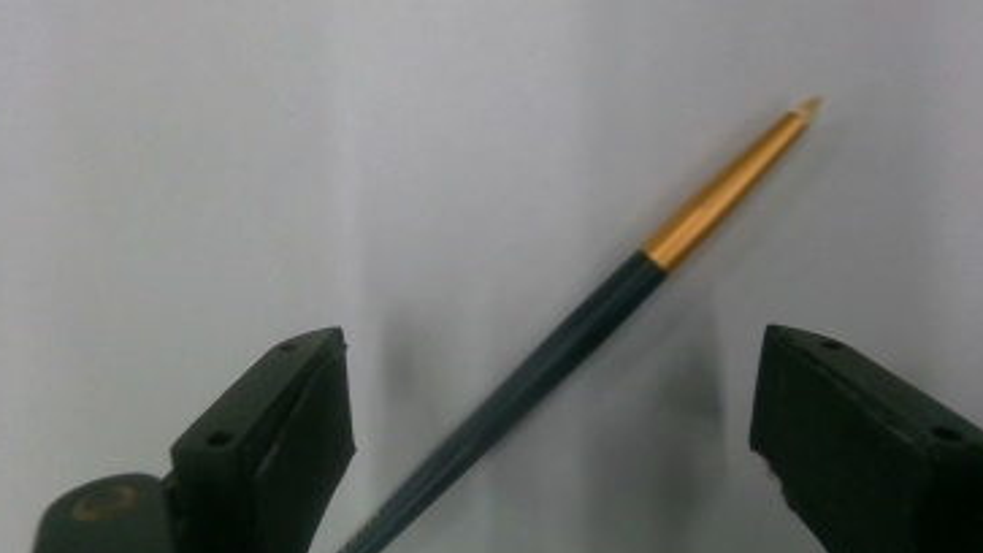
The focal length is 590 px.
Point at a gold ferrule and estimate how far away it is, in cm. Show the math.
Pixel: (689, 226)
Edges: (653, 261), (816, 98)
Size in the image = √((816 − 653)² + (261 − 98)²) = 231 px
Physical size ≈ 4.4 cm
Depth = focal length × physical size / size in the image = 590 × 4.4 / 231 = 11.2 cm
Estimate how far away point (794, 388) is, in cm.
8.2
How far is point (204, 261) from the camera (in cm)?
12.4
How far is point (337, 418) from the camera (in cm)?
9.0
